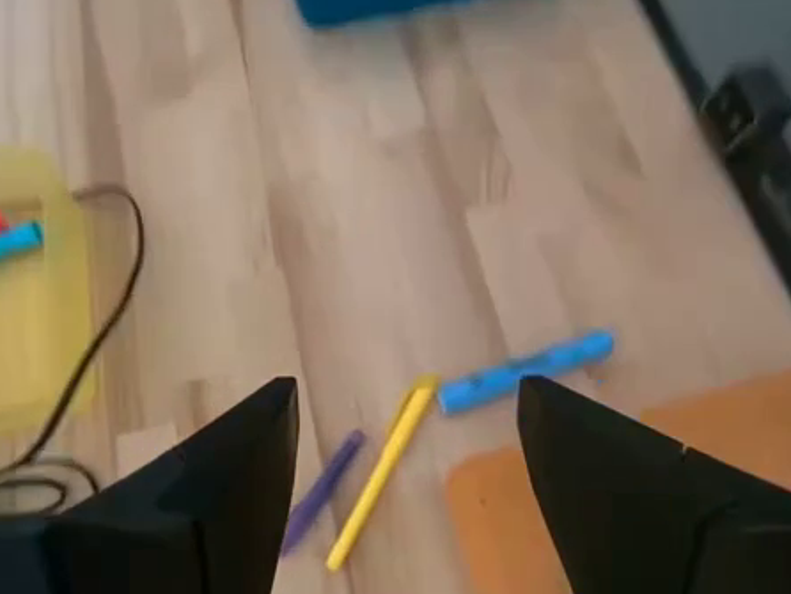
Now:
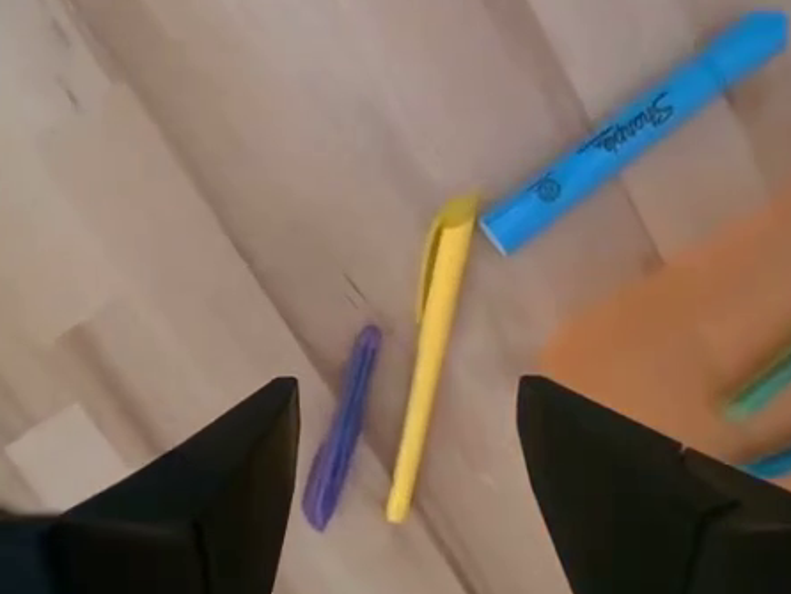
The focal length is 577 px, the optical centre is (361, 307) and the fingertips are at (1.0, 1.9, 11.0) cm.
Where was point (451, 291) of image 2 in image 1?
[411, 425]
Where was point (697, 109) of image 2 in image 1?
[564, 366]
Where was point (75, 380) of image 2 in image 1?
[179, 409]
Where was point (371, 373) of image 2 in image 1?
[349, 462]
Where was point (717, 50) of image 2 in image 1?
[578, 341]
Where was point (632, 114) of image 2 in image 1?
[528, 357]
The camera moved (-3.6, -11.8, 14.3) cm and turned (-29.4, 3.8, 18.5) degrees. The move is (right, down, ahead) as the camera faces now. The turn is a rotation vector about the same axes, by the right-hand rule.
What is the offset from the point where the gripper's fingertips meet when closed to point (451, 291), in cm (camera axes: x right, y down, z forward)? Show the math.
Match in image 1: (411, 425)
Lens distortion: small
Corrected for the turn = (411, 425) rotated by (29.4, -3.8, -18.5) degrees = (360, 110)
Parallax in y = 110 - 291 = -181 px
Pixels from centre = 110 - 307 = -197 px
Depth = (focal length · move down - pixels from centre · move ahead) / parallax = (577 · (-11.8) - (-197) · 14.3) / (-181) = (-6808.6 - (-2817.1)) / (-181) = -3991.5 / (-181) = 22.1 cm
Right of the camera = (x - centre x) · depth / focal length = (451 - 361) · 22.1 / 577 = 3.4 cm
Down from the camera = (y - centre y) · depth / focal length = (291 - 307) · 22.1 / 577 = -0.6 cm
From the fingertips = (right, down, depth) - fingertips = (3.4, -0.6, 22.1) - (1.0, 1.9, 11.0) = (2.4, -2.5, 11.1) cm
Is that point where the fingertips would close? no
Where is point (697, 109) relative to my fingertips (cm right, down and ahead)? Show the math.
Match in image 1: (564, 366)
Lens distortion: small
Corrected for the turn = (564, 366) rotated by (29.4, -3.8, -18.5) degrees = (500, -9)
Parallax in x = 500 - 697 = -197 px
Pixels from centre = 500 - 361 = 139 px
Depth = (focal length · move right - pixels from centre · move ahead) / parallax = (577 · (-3.6) - 139 · 14.3) / (-197) = (-2077.2 - 1987.7) / (-197) = -4064.9 / (-197) = 20.6 cm
Right of the camera ≈ 12.1 cm
Down from the camera ≈ -7.2 cm
From the fingertips = (right, down, depth) - fingertips = (12.1, -7.2, 20.6) - (1.0, 1.9, 11.0) = (11.1, -9.1, 9.6) cm
Is that point where the fingertips would close? no
